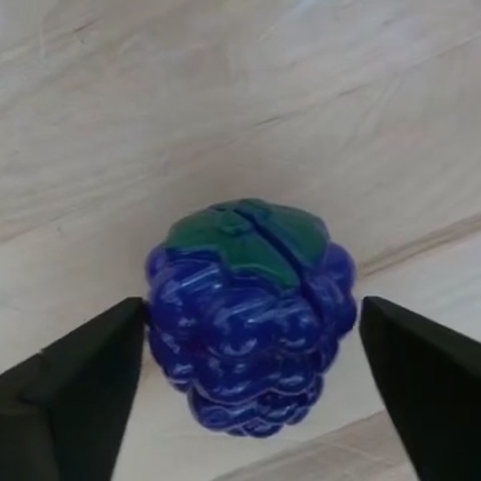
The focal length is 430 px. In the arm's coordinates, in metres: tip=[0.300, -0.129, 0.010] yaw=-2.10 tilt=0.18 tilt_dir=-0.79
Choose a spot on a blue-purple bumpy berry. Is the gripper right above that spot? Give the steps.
Blue-purple bumpy berry: pixel (251, 336)
Going straight down, the gripper lands at: (257, 319)
Gap right in the image ≈ -0.004 m
Gap up in the image ≈ 0.007 m (as if seen from straight overhead; perspective puts the point's pixel below the landing spot)
Image right, in the arm's axes = (cos(yaw), sin(yaw)) = (cos(-2.10), sin(-2.10)) = (-0.505, -0.863)
Image up, in the arm's axes = (-sin(yaw), cos(yaw)) = (0.863, -0.505)
Move = gap right × image right + gap up × image up = -0.004 × (-0.505, -0.863) + 0.007 × (0.863, -0.505) = (0.008, 0.000) m
Goal = tip + move = (0.300, -0.129) + (0.008, 0.000) = (0.308, -0.129) m
Length of the move = √(0.008² + 0.000²) = 0.008 m
Lined up (within 0.02 m)? 0.008 < 0.02, so yes
